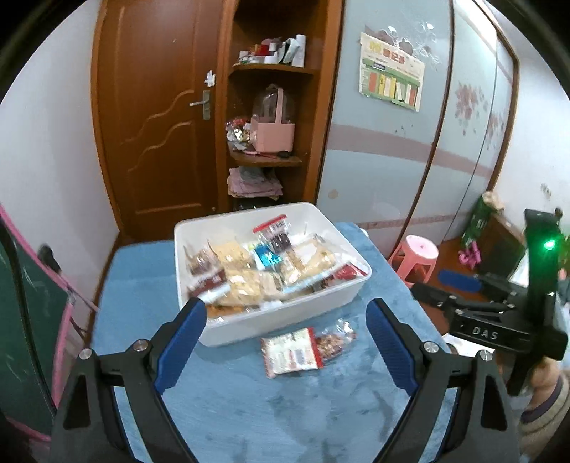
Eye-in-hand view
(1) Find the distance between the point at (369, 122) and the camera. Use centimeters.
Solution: Its depth is about 81.0 cm.
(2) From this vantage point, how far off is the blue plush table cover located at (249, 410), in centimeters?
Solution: The depth is 23.7 cm.
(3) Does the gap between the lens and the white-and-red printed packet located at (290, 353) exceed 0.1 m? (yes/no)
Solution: yes
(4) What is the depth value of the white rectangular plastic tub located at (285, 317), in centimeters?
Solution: Approximately 31.9 cm.
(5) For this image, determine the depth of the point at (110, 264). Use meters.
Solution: That's 1.167 m.
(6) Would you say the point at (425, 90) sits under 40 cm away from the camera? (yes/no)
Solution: no
